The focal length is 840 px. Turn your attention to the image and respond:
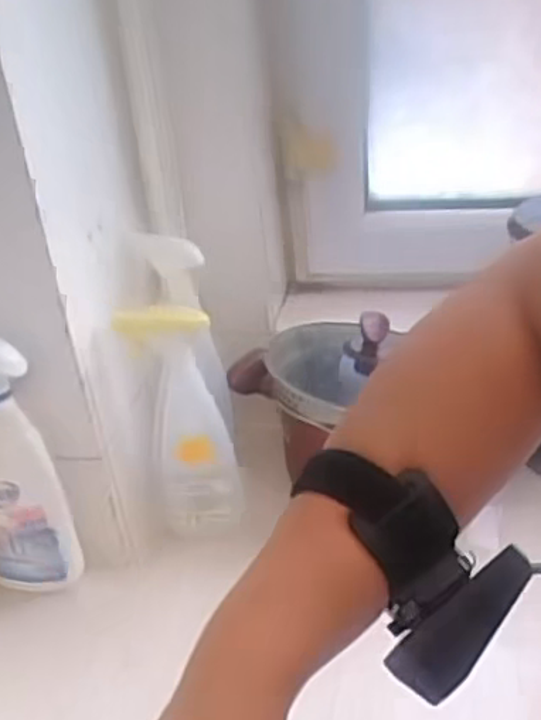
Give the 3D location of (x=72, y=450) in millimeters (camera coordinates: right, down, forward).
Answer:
(-198, 96, 881)

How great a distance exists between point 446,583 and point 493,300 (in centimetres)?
12.3

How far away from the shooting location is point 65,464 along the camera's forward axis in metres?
0.882

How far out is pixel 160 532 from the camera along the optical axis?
935 mm

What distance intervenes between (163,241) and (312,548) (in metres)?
0.700

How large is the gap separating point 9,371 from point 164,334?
6.51 inches

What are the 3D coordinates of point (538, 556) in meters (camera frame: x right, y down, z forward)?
(0.289, 0.211, 0.863)

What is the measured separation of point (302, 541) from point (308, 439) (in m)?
0.644

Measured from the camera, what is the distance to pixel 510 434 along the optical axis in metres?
0.341

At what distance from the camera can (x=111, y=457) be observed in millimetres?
897

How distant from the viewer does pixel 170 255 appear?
3.201 feet

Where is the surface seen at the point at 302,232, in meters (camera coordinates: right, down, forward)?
(0.051, -0.177, 1.279)

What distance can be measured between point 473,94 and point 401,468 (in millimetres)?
1118

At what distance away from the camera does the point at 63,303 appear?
2.882 feet

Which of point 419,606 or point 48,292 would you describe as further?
point 48,292

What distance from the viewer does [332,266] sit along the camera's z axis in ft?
4.300

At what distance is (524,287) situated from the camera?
1.179ft

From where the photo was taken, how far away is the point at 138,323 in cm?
89.7

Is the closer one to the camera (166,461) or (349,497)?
(349,497)

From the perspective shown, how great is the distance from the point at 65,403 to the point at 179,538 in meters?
0.196
